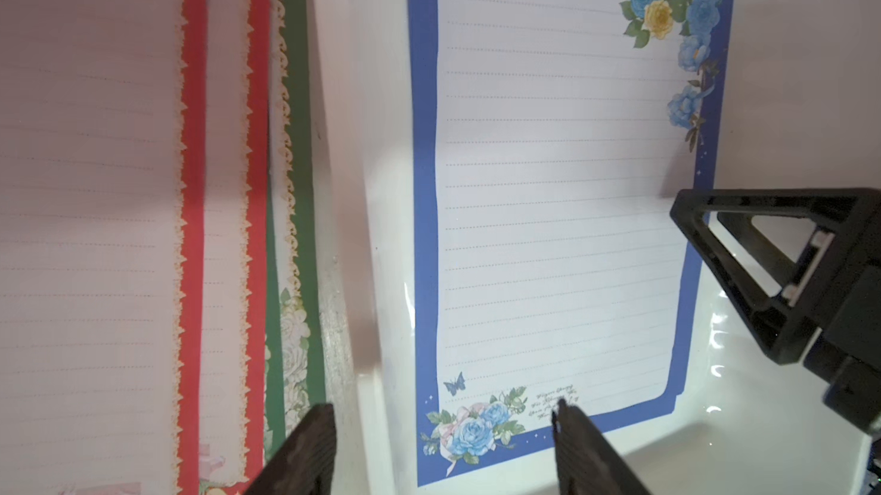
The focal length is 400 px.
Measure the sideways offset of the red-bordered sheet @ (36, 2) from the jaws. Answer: It comes to 13.0 centimeters to the left.
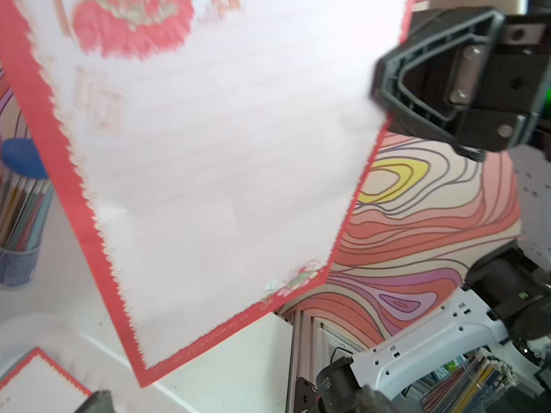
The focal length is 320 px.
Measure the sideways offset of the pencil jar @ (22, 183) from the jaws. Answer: It comes to 26.5 centimeters to the left.
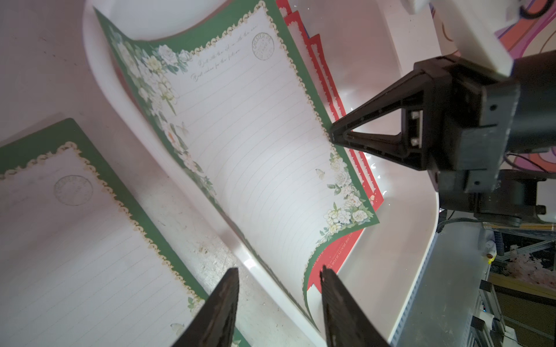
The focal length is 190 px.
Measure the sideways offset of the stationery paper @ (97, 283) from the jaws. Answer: It comes to 12.9 centimeters to the left.
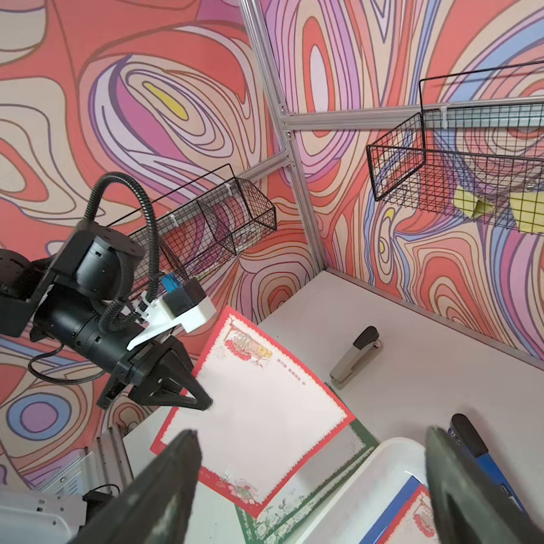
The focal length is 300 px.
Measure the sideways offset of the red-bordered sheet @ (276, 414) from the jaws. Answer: It comes to 5.0 centimeters to the left.
